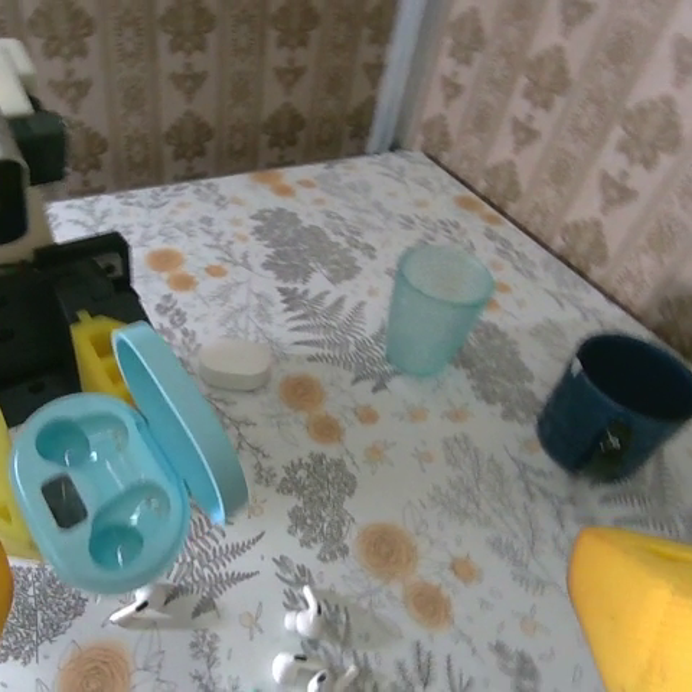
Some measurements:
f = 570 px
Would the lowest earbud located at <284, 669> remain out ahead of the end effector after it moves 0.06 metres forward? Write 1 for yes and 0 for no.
1
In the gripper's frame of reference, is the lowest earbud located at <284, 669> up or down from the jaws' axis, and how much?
0.225 metres down
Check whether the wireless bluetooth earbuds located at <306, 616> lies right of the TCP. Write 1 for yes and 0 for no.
1
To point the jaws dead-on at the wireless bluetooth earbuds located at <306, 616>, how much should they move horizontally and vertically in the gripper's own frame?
0.013 metres to the right; 0.215 metres down
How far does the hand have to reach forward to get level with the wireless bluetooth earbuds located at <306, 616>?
approximately 0.164 metres
